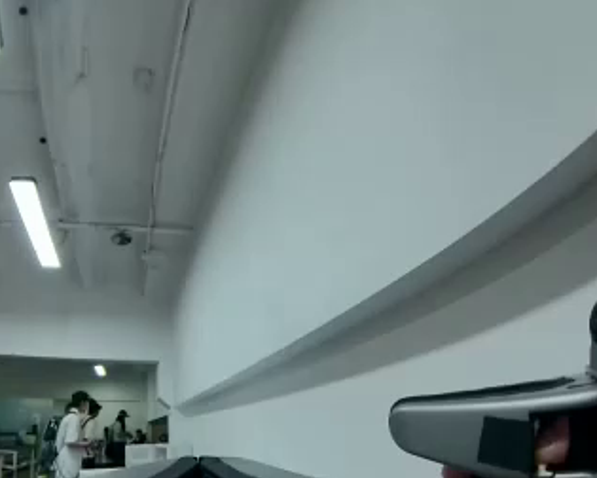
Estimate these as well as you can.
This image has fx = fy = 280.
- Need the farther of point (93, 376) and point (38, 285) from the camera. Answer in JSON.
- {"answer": "point (93, 376)"}
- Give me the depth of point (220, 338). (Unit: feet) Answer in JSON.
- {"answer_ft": 5.7}
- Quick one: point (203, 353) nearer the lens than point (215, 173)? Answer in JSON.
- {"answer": true}
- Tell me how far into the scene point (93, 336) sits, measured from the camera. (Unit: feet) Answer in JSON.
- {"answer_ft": 9.5}
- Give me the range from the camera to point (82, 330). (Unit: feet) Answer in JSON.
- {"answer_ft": 9.4}
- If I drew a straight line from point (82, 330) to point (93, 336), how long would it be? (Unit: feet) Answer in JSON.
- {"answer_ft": 0.6}
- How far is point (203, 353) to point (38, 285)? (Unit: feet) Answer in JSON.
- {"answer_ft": 9.6}
